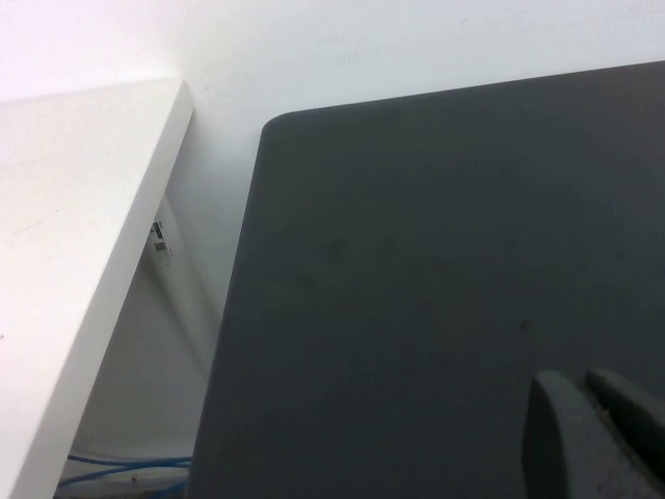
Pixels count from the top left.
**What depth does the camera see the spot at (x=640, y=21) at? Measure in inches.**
18.4 inches

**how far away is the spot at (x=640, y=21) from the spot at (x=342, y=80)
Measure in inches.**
8.8 inches

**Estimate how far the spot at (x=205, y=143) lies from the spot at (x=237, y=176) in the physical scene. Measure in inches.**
1.6 inches

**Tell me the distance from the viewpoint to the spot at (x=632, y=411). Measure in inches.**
3.8 inches

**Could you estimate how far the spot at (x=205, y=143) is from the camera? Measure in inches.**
21.9 inches

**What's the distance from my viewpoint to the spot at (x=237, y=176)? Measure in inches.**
22.7 inches

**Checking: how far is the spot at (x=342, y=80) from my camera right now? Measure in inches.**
20.0 inches

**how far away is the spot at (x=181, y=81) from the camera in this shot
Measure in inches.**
20.5 inches

